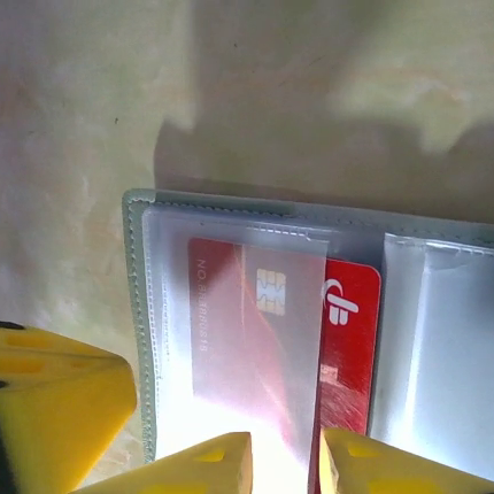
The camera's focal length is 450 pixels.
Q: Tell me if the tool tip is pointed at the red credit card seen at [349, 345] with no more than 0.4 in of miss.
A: no
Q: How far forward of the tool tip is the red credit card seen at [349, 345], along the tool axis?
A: roughly 14 mm
